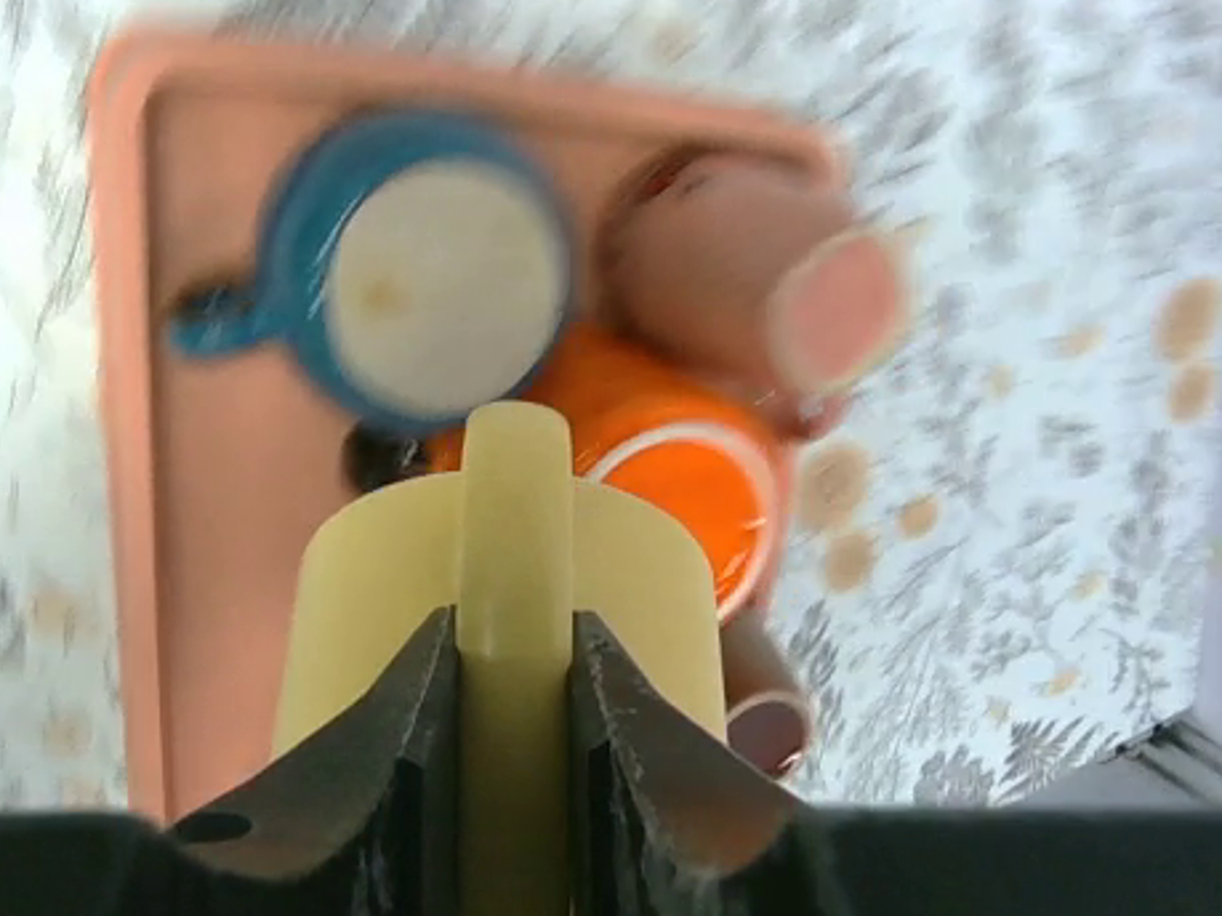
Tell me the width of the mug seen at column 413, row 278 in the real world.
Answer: 8 cm
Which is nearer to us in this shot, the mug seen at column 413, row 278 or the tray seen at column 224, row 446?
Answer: the mug
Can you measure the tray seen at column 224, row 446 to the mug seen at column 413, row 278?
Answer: 10 cm
